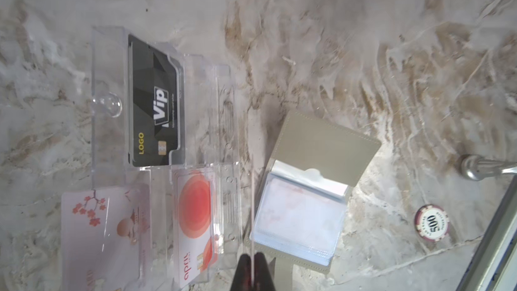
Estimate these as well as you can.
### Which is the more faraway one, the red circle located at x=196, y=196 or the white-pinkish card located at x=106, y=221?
It's the red circle.

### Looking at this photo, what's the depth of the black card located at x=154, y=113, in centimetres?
About 17.1 centimetres from the camera.

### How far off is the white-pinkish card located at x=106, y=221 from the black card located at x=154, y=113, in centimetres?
Around 8.1 centimetres.

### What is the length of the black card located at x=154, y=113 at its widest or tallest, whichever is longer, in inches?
Around 3.6 inches long.

